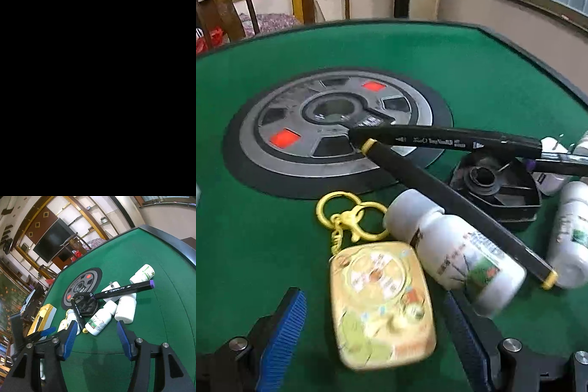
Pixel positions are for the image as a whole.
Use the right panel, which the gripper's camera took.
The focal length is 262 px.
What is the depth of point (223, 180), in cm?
19.3
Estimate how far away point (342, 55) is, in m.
0.34
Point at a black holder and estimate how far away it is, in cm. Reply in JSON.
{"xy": [498, 193], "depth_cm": 15.9}
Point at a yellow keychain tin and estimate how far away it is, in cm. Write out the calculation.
Location: (383, 306)
Endpoints: (332, 314), (429, 297)
Span in pixels = √((429 − 332)² + (314 − 297)²) = 98 px
Real span ≈ 4.7 cm
Distance = focal length × real span ÷ span in pixels = 262 × 4.7 ÷ 98 = 12.6 cm
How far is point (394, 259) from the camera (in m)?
0.13
